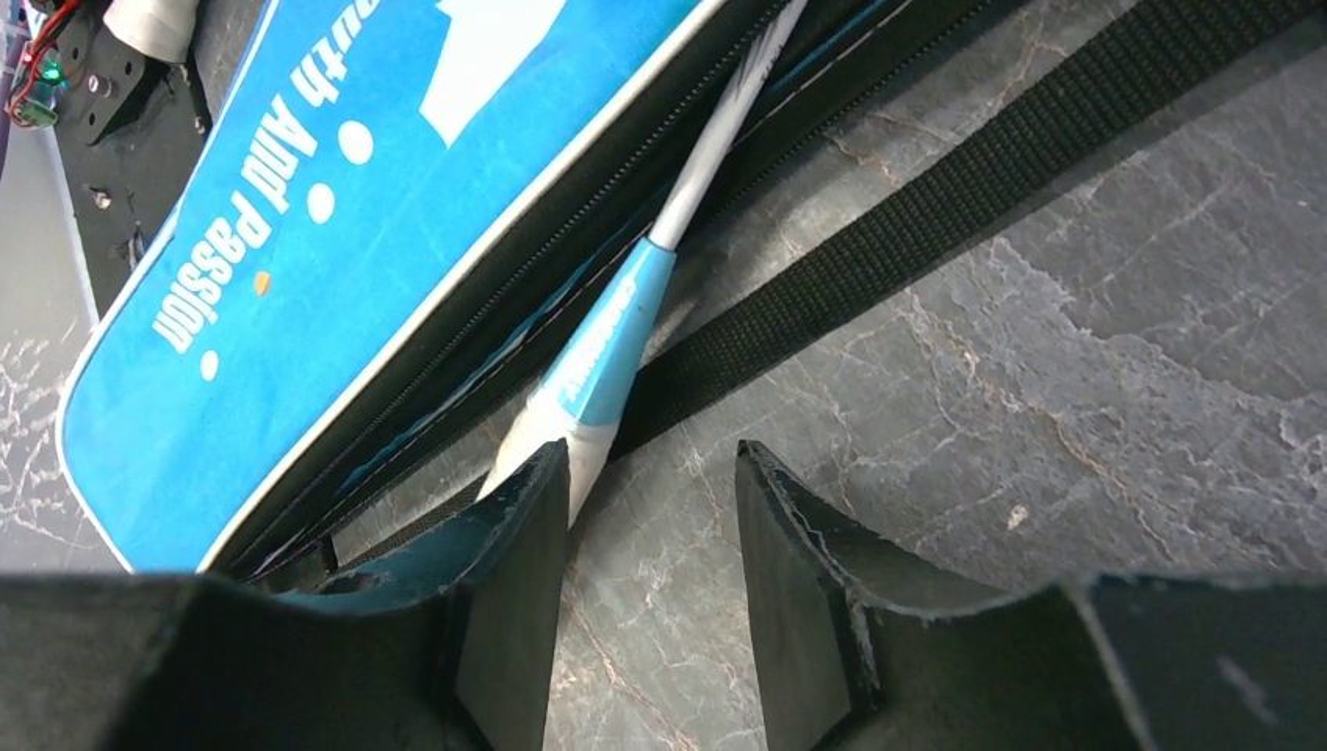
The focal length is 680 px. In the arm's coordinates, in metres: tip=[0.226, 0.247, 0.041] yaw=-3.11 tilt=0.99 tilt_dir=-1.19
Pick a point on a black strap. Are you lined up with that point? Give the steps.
Black strap: pixel (1172, 39)
Spot straight below the gripper: (714, 443)
Gap right in the picture ≈ 0.100 m
Gap up in the picture ≈ 0.082 m
Picture right, in the arm's axes = (cos(yaw), sin(yaw)) = (cos(-3.11), sin(-3.11)) = (-1.000, -0.032)
Picture up, in the arm's axes = (-sin(yaw), cos(yaw)) = (0.032, -1.000)
Move = gap right · picture right + gap up · picture up = 0.100 · (-1.000, -0.032) + 0.082 · (0.032, -1.000) = (-0.097, -0.085) m
New position = tip + move = (0.226, 0.247) + (-0.097, -0.085) = (0.129, 0.162) m
Distance to move = √((-0.097)² + (-0.085)²) = 0.129 m
Lined up (within 0.02 m)? 0.129 ≥ 0.02, so no
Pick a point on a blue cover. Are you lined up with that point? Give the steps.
Blue cover: pixel (407, 108)
Spot straight below the gripper: (714, 443)
Gap right in the picture ≈ -0.081 m
Gap up in the picture ≈ 0.095 m
Picture right, in the arm's axes = (cos(yaw), sin(yaw)) = (cos(-3.11), sin(-3.11)) = (-1.000, -0.032)
Picture up, in the arm's axes = (-sin(yaw), cos(yaw)) = (0.032, -1.000)
Move = gap right · picture right + gap up · picture up = -0.081 · (-1.000, -0.032) + 0.095 · (0.032, -1.000) = (0.084, -0.092) m
New position = tip + move = (0.226, 0.247) + (0.084, -0.092) = (0.310, 0.155) m
Distance to move = √(0.084² + (-0.092)²) = 0.125 m
Lined up (within 0.02 m)? 0.125 ≥ 0.02, so no
